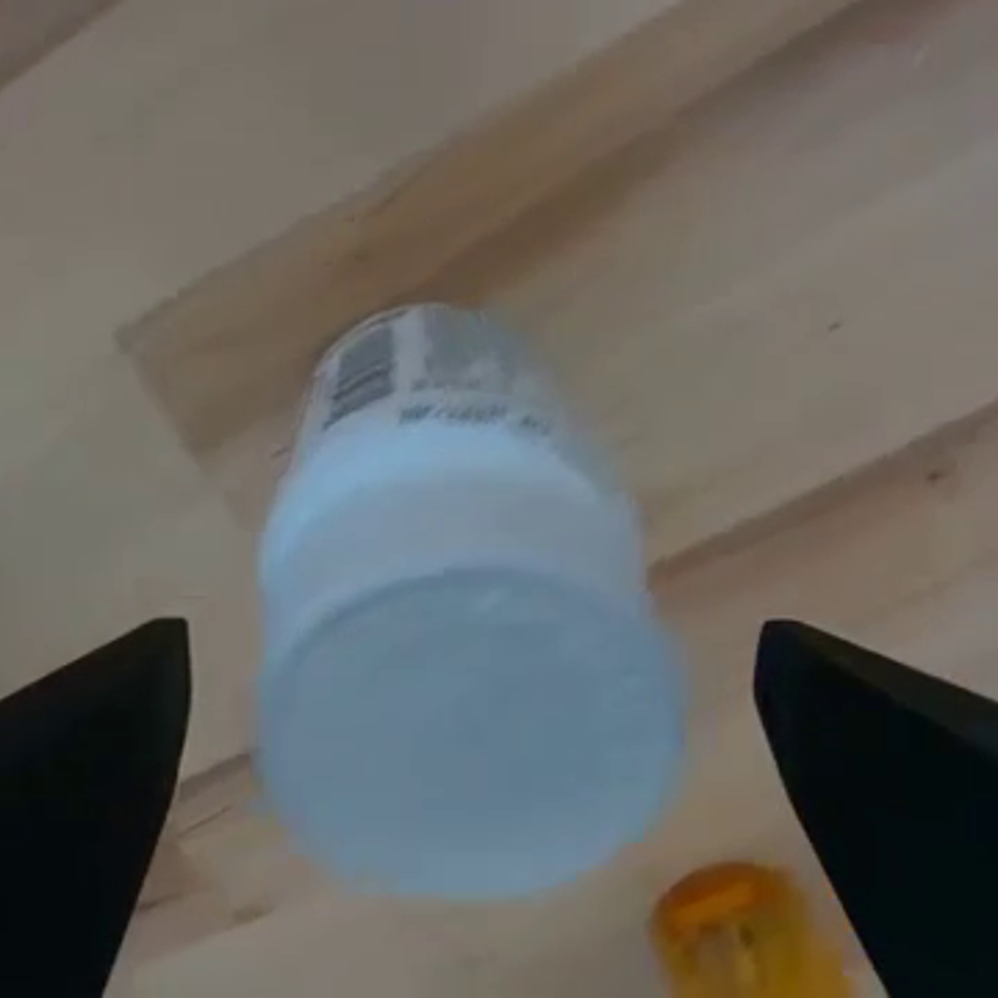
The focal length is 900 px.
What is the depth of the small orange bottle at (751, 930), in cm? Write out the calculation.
True span ≈ 3.7 cm
Edge pixels: (652, 930), (813, 930)
Apparent span = 813 − 652 = 161 px
Depth = focal length × true span / apparent span = 900 × 3.7 / 161 = 20.7 cm
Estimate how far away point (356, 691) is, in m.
0.086
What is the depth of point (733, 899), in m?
0.215
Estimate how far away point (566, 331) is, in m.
0.168
